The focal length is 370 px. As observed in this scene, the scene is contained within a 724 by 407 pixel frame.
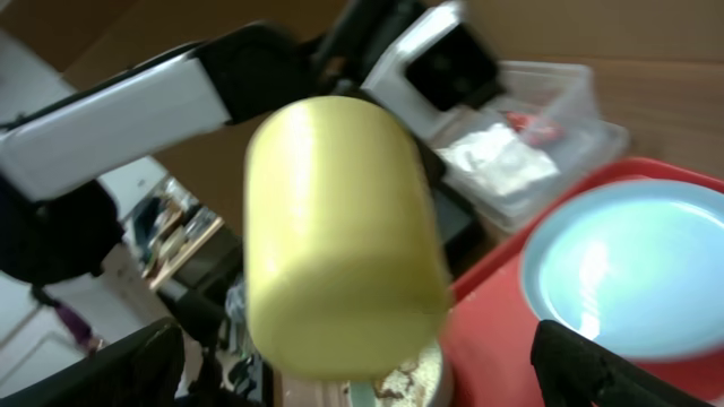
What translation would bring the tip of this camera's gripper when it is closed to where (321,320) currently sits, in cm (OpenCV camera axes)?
(-1.0, -0.2, 0.6)

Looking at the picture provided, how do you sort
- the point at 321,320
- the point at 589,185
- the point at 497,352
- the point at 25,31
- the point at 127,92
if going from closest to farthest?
1. the point at 321,320
2. the point at 127,92
3. the point at 497,352
4. the point at 589,185
5. the point at 25,31

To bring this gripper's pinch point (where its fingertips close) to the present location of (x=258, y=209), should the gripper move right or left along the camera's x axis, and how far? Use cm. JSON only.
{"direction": "left", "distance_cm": 3.2}

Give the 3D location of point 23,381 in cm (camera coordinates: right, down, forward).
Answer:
(-254.4, 135.9, 276.8)

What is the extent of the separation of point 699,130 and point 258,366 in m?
0.660

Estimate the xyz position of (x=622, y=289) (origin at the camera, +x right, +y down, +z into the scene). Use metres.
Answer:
(0.238, 0.079, 0.327)

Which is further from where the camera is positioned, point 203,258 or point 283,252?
point 203,258

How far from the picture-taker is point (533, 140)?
17.31 inches

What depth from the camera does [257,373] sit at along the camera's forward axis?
1.899ft

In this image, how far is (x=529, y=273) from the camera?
391 mm

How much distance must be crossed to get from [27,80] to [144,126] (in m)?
3.270

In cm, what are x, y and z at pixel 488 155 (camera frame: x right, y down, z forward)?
(19.0, -6.9, 53.8)

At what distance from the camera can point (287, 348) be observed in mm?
105

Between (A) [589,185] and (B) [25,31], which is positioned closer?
(A) [589,185]

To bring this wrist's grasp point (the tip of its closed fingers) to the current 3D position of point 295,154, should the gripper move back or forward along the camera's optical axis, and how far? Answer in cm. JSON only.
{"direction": "forward", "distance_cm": 2.8}

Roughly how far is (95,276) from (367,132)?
1.059 ft

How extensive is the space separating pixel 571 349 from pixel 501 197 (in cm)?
44.5

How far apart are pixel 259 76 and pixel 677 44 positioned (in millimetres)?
515

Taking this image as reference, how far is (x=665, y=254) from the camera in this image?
322mm

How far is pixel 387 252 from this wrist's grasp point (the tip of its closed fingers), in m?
0.023

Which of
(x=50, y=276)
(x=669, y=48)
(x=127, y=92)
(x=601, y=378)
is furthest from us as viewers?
(x=669, y=48)

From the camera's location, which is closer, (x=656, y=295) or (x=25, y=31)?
(x=656, y=295)

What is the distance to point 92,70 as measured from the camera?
2.007ft

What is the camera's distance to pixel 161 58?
25.8cm

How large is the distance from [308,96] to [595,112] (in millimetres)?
359

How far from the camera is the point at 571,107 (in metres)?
0.411

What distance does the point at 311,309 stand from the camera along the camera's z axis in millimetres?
99
